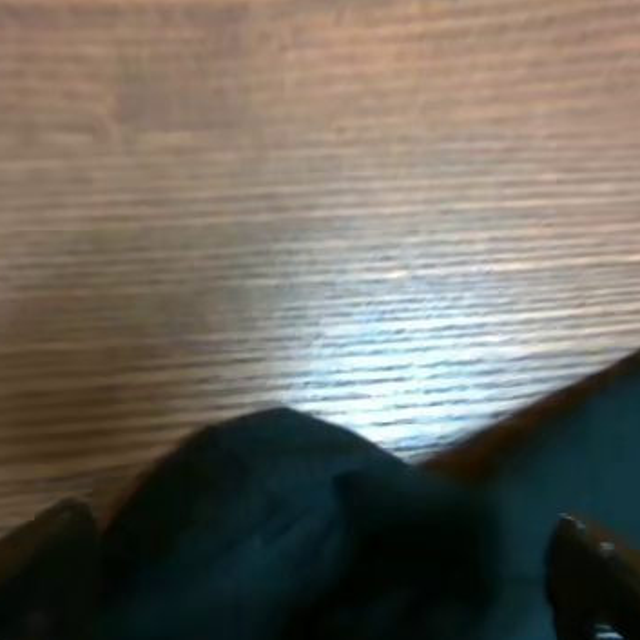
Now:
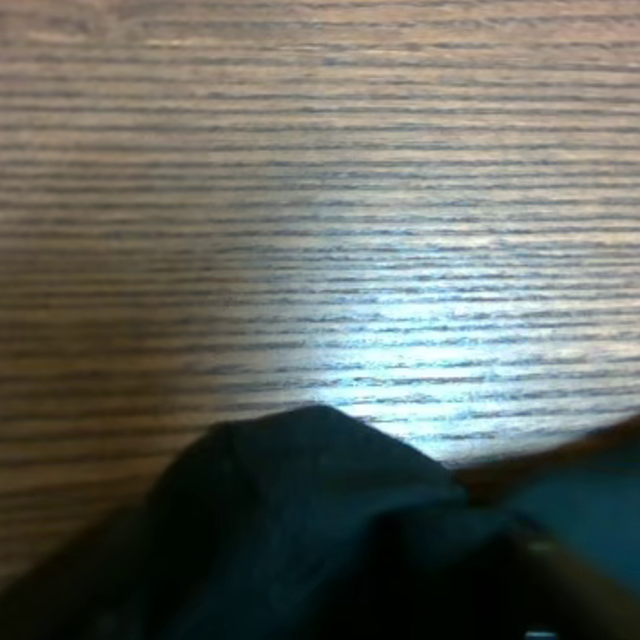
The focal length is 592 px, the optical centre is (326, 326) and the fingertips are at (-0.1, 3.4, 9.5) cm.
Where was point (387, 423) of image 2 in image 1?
[329, 415]
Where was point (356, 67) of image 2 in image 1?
[296, 149]
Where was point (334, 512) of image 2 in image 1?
[300, 484]
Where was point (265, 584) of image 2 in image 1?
[249, 535]
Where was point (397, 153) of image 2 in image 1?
[331, 211]
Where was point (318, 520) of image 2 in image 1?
[288, 490]
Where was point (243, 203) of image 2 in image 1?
[216, 255]
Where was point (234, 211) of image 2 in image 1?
[209, 261]
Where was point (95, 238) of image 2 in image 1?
[104, 286]
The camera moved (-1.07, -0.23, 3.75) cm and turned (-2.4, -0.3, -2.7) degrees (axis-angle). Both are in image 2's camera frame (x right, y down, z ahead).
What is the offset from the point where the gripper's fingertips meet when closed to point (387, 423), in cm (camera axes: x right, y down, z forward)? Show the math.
Same point in image 1: (329, 415)
Lens distortion: small
With the camera's turn undone = (329, 415) rotated by (2.4, 0.3, 2.7) degrees = (328, 390)
Shift in x = 328 - 387 = -59 px
Pixels from centre = 328 - 326 = 2 px
Depth = (focal length * move right - pixels from centre * move ahead) / shift = (592 * (-1.07) - 2 * 3.75) / (-59) = (-633.44 - 7.5) / (-59) = -640.94 / (-59) = 10.9 cm
Right of the camera = (x - centre x) * depth / focal length = (387 - 326) * 10.9 / 592 = 1.1 cm
Down from the camera = (y - centre y) * depth / focal length = (423 - 326) * 10.9 / 592 = 1.8 cm
Offset = (right, down, depth) - fingertips = (1.1, 1.8, 10.9) - (-0.1, 3.4, 9.5) = (1.2, -1.6, 1.4) cm
Would closing now pinch that exact spot? no
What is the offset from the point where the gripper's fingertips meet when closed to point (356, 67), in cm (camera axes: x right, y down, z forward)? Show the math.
Same point in image 1: (296, 149)
Lens distortion: small
With the camera's turn undone = (296, 149) rotated by (2.4, 0.3, 2.7) degrees = (308, 121)
Shift in y = 121 - 67 = 54 px
Pixels from centre = 121 - 326 = -205 px
Depth = (focal length * move down - pixels from centre * move ahead) / shift = (592 * (-0.23) - (-205) * 3.75) / 54 = (-136.16 - (-768.75)) / 54 = 632.59 / 54 = 11.7 cm
Right of the camera = (x - centre x) * depth / focal length = (356 - 326) * 11.7 / 592 = 0.6 cm
Down from the camera = (y - centre y) * depth / focal length = (67 - 326) * 11.7 / 592 = -5.1 cm
Offset = (right, down, depth) - fingertips = (0.6, -5.1, 11.7) - (-0.1, 3.4, 9.5) = (0.7, -8.5, 2.2) cm
Would closing now pinch that exact spot? no
